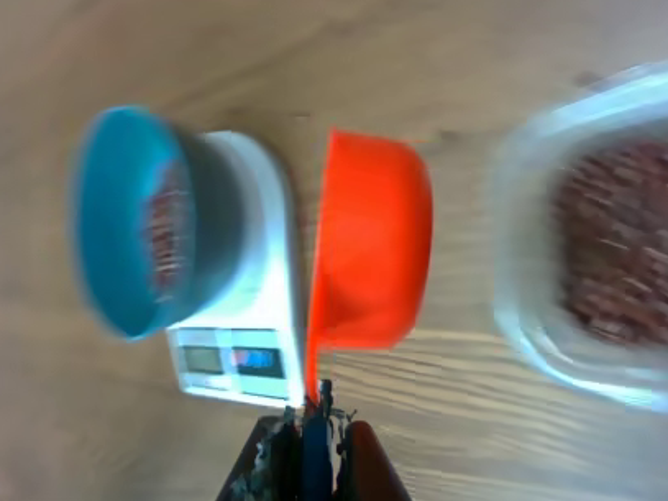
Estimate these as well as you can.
**Question:** How far away from the viewer does the red scoop located at (370,240) sit?
**Answer:** ~12.9 centimeters.

**Question:** So how far away from us is point (427,345) in this picture?
**Answer:** ~33.5 centimeters.

**Question:** Say which is nearer to the lens: point (228,2) or point (470,7).
**Answer:** Point (470,7).

**Question:** Guess how far point (166,207) is from the lens.
**Answer:** ~43.1 centimeters.

**Question:** What distance is point (174,79) from the camera at?
**Answer:** ~51.1 centimeters.

